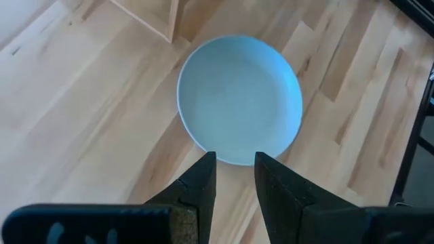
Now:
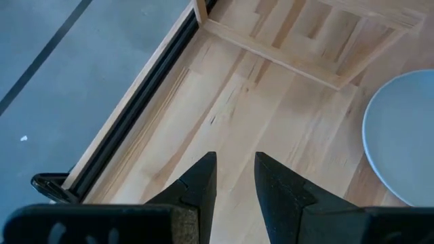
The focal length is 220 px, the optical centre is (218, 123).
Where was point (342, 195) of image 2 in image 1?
[153, 144]
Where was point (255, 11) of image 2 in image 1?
out of view
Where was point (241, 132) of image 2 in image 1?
[51, 69]
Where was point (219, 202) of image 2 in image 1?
[5, 145]
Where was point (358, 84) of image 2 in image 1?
[191, 40]
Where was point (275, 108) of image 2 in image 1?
[100, 50]
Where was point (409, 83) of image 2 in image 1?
[231, 48]
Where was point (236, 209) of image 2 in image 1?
[28, 153]
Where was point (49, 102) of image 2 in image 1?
out of view
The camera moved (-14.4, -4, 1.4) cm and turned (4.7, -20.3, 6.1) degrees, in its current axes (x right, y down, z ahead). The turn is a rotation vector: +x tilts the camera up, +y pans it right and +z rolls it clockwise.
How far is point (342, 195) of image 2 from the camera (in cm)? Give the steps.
In image 1: (153, 144)
Lens distortion: small
Without the rotation = (153, 144) rotated by (-4.7, 20.3, -6.1) degrees = (236, 164)
Shift in x = 236 − 342 = -106 px
Pixels from centre = 236 − 218 = 18 px
Depth = (focal length × move right − pixels from centre × move ahead) / shift = (220 × (-14.4) − 18 × 1.4) / (-106) = (-3168 − 25.2) / (-106) = -3193.2 / (-106) = 30.1 cm
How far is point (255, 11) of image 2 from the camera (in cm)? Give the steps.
In image 1: out of view, so can't triangulate
Depth ≈ 38.3 cm
